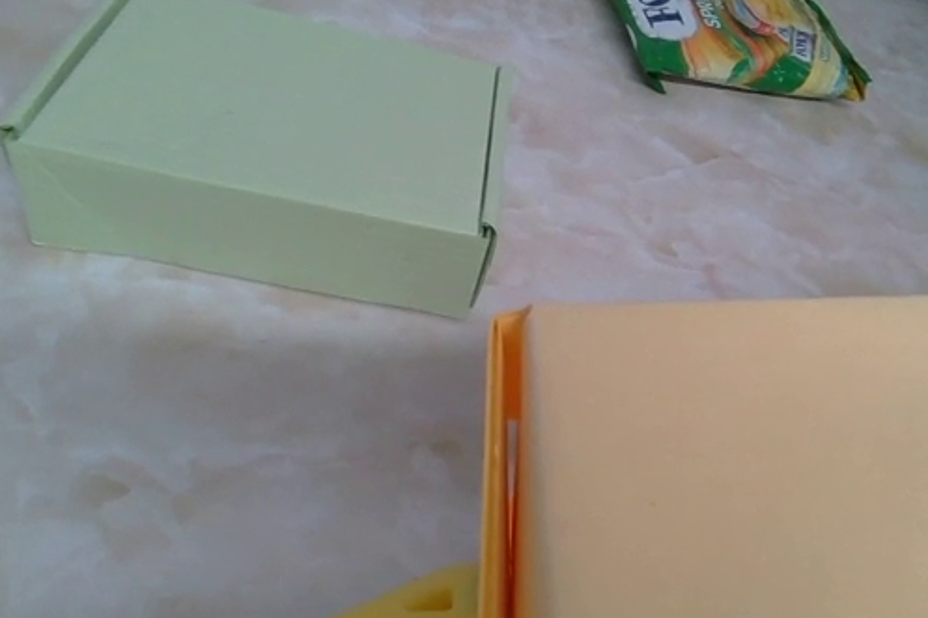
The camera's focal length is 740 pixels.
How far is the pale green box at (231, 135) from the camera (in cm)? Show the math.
Physical size ≈ 15.1 cm
Opposite edges: (21, 99), (499, 182)
Size in pixels = √((499 − 21)² + (182 − 99)²) = 485 px
Distance = focal length × physical size ÷ size in pixels = 740 × 15.1 ÷ 485 = 23.0 cm
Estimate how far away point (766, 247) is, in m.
0.339
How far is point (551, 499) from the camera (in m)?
0.060
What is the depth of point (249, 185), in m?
0.225
